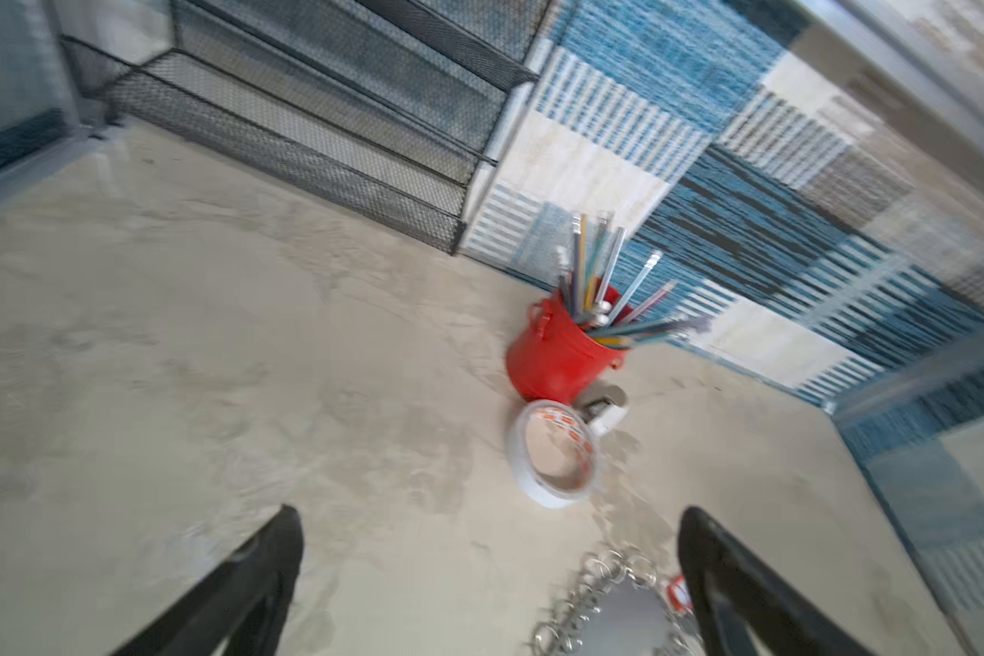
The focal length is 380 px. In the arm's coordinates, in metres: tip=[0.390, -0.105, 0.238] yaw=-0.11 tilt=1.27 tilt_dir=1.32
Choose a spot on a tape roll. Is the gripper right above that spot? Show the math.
Tape roll: pixel (550, 495)
Going straight down, the gripper lands at: (335, 635)
Error right in the image ≈ 0.156 m
Error up in the image ≈ 0.093 m
Image right, in the arm's axes = (cos(yaw), sin(yaw)) = (cos(-0.11), sin(-0.11)) = (0.994, -0.110)
Image up, in the arm's axes = (-sin(yaw), cos(yaw)) = (0.110, 0.994)
Move = error right × image right + error up × image up = 0.156 × (0.994, -0.110) + 0.093 × (0.110, 0.994) = (0.165, 0.075) m
Goal = tip + move = (0.390, -0.105) + (0.165, 0.075) = (0.555, -0.030) m
Length of the move = √(0.165² + 0.075²) = 0.181 m
Lined up (within 0.02 m)? 0.181 ≥ 0.02, so no
